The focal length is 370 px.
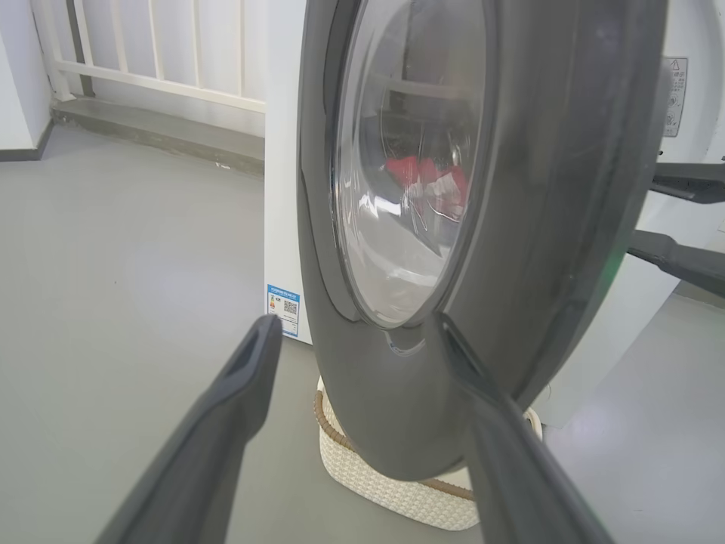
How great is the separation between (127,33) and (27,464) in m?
1.448

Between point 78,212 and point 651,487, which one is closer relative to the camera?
point 651,487

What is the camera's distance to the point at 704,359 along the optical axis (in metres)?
0.915

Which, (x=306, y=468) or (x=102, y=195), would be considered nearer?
(x=306, y=468)

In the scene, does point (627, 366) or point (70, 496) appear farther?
point (627, 366)

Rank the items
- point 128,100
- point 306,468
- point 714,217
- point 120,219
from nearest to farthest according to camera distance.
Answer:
point 714,217 → point 306,468 → point 120,219 → point 128,100

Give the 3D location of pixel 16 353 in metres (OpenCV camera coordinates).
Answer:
(-0.630, 0.149, 0.633)

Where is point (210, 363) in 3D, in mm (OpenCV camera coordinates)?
(-287, 173, 688)

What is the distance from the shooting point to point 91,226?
0.997 metres

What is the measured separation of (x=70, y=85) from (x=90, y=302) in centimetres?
132.9

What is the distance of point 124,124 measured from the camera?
140.6 cm

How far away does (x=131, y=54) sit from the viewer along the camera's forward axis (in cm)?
131.8

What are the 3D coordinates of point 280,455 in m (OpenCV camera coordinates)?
(-0.128, 0.285, 0.571)

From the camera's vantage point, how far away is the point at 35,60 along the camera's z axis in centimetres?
129.7

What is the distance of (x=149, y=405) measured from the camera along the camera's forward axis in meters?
0.601

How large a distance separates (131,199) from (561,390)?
1.266 m

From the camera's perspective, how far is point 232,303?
2.717 ft

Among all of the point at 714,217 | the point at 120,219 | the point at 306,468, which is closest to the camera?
the point at 714,217

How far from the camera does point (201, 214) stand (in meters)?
1.118

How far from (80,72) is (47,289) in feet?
3.769

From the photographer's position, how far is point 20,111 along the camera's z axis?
47.53 inches

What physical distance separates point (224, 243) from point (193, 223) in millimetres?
149

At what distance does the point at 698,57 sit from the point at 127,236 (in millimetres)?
1172
